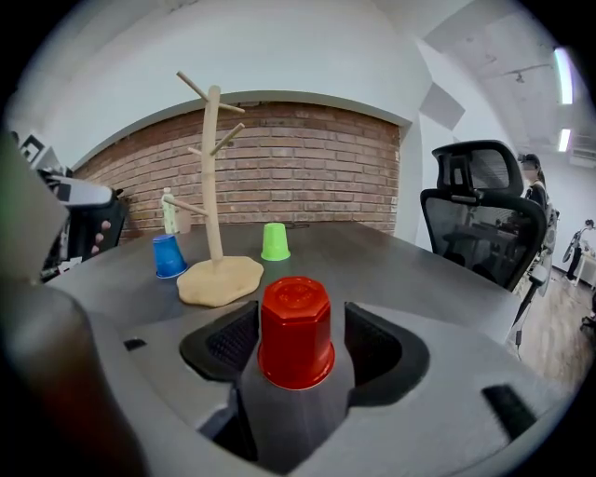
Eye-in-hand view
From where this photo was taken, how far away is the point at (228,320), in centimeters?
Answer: 6.3 centimeters
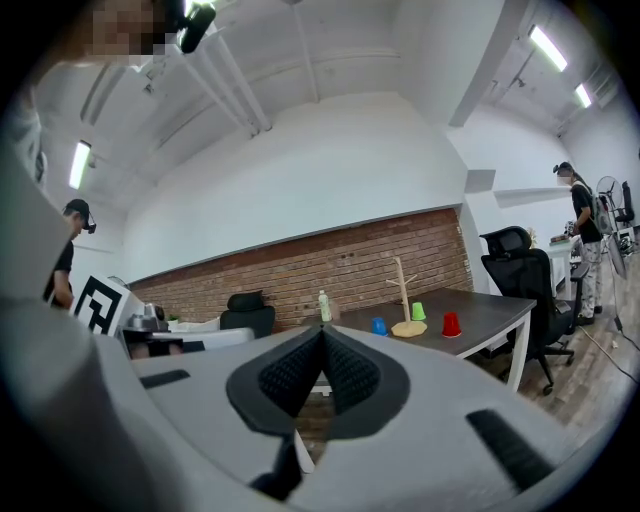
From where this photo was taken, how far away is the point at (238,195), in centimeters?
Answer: 135.1 centimeters
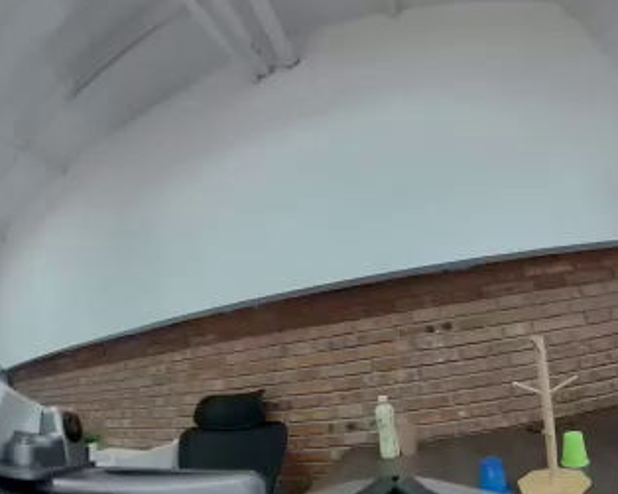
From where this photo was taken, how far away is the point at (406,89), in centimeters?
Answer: 139.2 centimeters
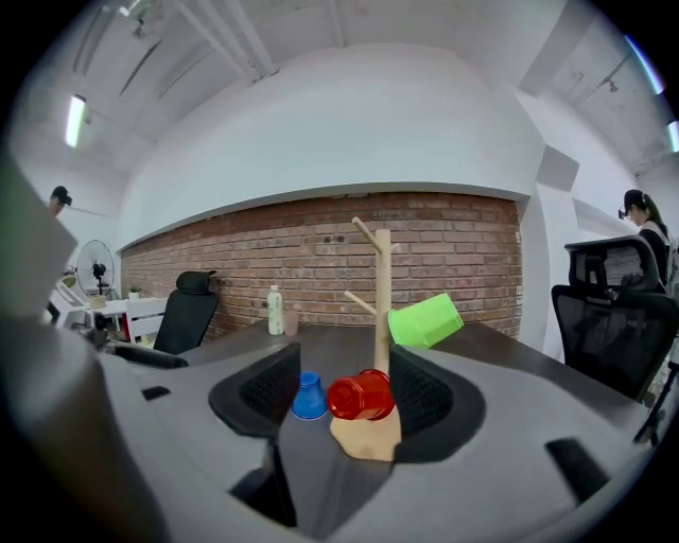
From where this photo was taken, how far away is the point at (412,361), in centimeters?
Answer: 7.4 centimeters
